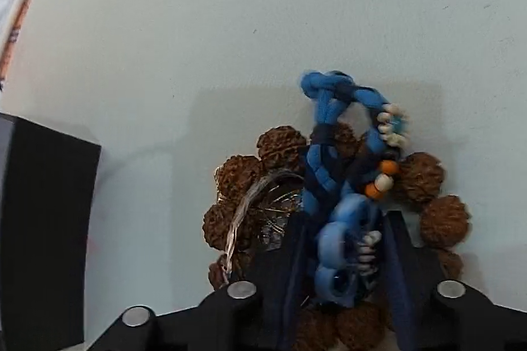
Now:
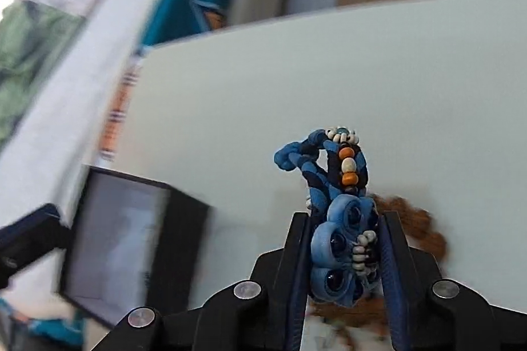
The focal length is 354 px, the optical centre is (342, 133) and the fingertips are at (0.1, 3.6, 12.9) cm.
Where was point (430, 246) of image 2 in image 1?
[440, 212]
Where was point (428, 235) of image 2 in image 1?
[438, 200]
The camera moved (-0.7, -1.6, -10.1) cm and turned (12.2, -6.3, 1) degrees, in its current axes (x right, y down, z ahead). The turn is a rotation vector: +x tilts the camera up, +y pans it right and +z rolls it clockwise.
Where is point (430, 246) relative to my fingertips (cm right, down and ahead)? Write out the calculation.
In image 1: (440, 212)
Lens distortion: small
Corrected for the turn = (440, 212) rotated by (-12.2, 6.3, -1) degrees = (495, 299)
Parallax in x = 495 − 430 = 65 px
Pixels from centre = 495 − 342 = 153 px
Depth = (focal length × move right − pixels from centre × move ahead) / parallax = (354 × (-0.7) − 153 × (-10.1)) / 65 = (-247.8 − (-1545.3)) / 65 = 1297.5 / 65 = 20.0 cm
Right of the camera ≈ 5.3 cm
Down from the camera ≈ 6.8 cm
From the fingertips = (right, down, depth) − fingertips = (5.3, 6.8, 20.0) − (0.1, 3.6, 12.9) = (5.2, 3.2, 7.1) cm
If I closed now, would that point be between the fingertips? no
